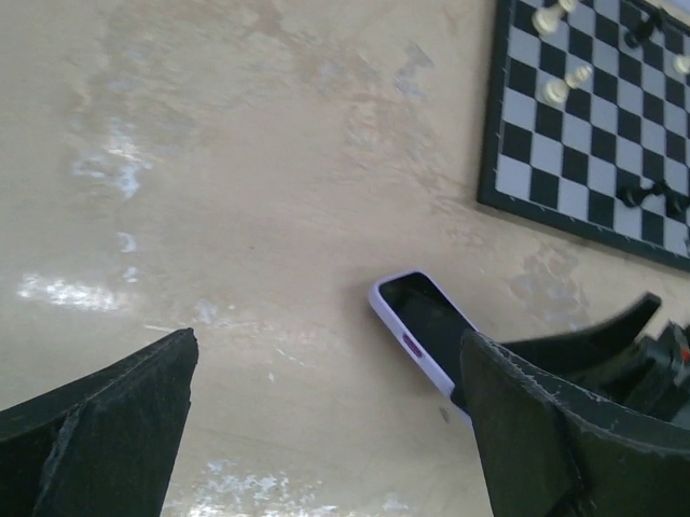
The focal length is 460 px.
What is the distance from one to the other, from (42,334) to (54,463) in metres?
0.260

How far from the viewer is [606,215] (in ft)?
1.482

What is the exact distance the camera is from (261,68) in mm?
376

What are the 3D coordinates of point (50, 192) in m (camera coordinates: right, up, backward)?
(-0.196, 0.044, -0.309)

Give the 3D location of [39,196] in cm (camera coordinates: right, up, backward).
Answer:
(-20.1, 4.1, -30.6)

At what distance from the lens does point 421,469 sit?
14.24 inches

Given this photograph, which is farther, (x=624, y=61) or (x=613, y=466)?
(x=624, y=61)

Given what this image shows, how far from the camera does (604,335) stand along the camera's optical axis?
31.3cm

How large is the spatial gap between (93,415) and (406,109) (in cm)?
38.3

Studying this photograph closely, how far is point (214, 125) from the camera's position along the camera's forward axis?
0.355 m

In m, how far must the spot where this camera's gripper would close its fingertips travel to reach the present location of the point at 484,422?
0.053

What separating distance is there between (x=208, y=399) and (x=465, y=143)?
0.312 meters

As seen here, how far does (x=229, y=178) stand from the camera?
351mm

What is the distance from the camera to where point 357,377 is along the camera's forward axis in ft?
1.172

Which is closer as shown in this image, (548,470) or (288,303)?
(548,470)

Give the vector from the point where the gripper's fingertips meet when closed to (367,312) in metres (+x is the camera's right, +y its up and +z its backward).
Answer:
(0.023, -0.018, -0.222)

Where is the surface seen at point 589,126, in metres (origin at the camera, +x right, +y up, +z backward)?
(0.248, 0.134, -0.464)

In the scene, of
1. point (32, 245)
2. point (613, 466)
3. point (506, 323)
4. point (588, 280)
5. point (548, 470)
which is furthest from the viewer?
point (588, 280)

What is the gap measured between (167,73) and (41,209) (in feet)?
0.437

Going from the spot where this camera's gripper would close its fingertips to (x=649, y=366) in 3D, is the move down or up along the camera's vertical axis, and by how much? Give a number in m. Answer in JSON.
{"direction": "down", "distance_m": 0.027}

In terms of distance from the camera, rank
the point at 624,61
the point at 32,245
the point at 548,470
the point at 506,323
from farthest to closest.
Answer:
the point at 624,61, the point at 506,323, the point at 32,245, the point at 548,470

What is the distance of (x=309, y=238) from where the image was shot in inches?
14.35

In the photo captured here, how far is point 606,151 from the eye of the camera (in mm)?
467

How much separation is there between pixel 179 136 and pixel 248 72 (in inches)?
3.10

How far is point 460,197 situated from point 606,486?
0.373 metres

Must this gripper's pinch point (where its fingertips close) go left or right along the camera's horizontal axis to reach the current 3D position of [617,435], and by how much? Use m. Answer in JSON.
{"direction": "right", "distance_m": 0.046}

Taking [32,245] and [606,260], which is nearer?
[32,245]
